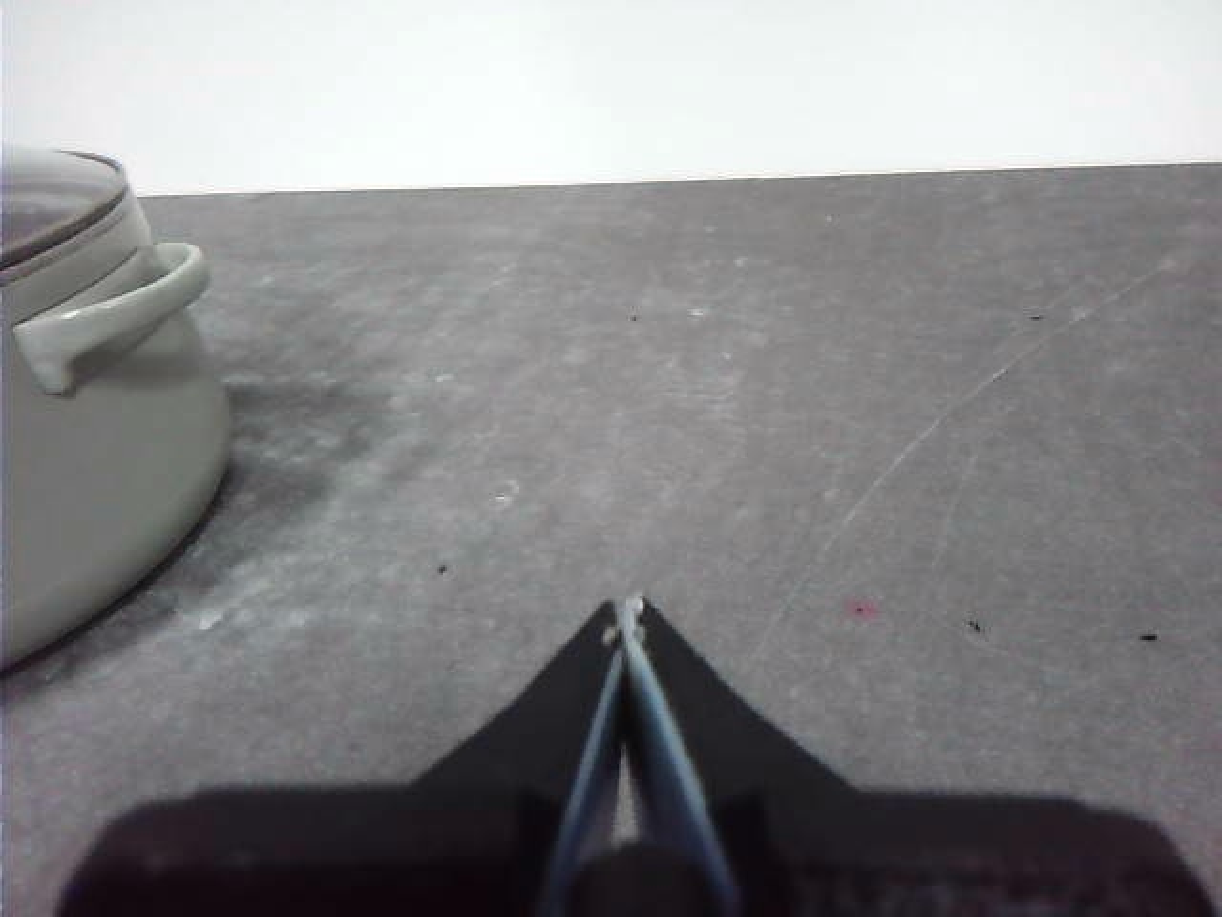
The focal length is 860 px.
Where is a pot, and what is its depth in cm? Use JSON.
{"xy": [86, 421], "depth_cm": 29.3}
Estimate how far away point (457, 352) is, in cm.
51.1
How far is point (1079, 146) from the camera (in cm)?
69.5
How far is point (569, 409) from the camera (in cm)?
44.1
